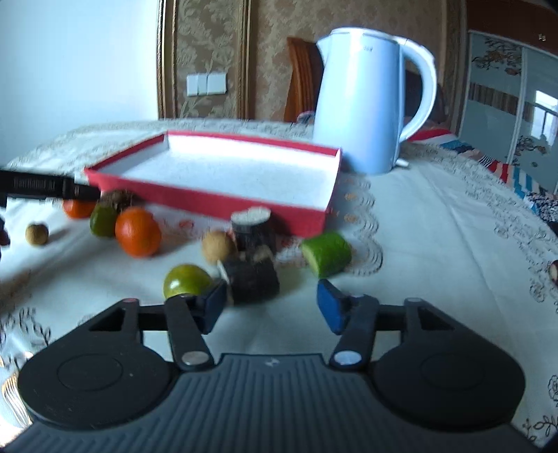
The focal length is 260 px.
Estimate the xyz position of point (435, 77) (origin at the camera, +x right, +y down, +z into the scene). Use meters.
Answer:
(0.265, -0.230, 0.311)

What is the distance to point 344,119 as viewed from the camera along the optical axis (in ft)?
1.225

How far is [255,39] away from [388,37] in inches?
38.72

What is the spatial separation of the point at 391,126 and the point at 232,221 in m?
0.311

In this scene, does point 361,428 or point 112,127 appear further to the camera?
point 112,127

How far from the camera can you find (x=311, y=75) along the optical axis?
1.161 m

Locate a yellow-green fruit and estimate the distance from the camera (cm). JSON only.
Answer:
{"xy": [187, 284], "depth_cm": 15.0}

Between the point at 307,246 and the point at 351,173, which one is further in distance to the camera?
the point at 351,173

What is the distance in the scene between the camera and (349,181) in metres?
0.358

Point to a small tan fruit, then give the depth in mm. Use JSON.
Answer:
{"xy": [218, 246], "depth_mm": 195}

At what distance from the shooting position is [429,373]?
1.74 inches

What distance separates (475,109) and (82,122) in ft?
12.921

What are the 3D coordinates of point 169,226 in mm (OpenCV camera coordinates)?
(-102, 7, 248)

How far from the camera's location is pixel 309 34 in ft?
3.768

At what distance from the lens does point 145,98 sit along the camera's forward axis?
3.030 feet

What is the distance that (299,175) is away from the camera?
356 mm

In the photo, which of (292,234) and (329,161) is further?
(329,161)

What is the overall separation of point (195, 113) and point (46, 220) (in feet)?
3.046

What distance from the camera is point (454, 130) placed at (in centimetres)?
249.4
